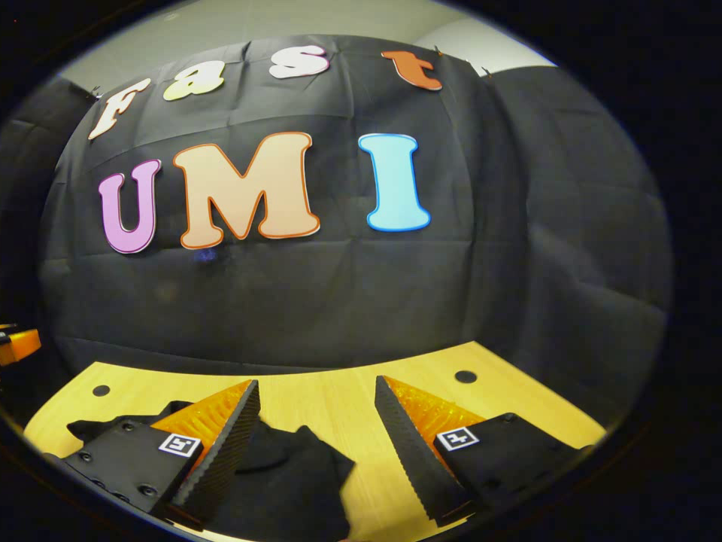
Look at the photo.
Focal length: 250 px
Of the crumpled black garment located at (284, 474) and pixel (268, 344), which is a longer way from the camera? Return JSON.

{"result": "pixel (268, 344)"}

Is pixel (362, 356) less than 79 centimeters away from where the picture was taken? Return JSON.

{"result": true}

How much is the distance from the crumpled black garment located at (284, 474) to the yellow wooden tabletop located at (314, 403) (centimeters)? Return JSON.

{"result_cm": 19.3}

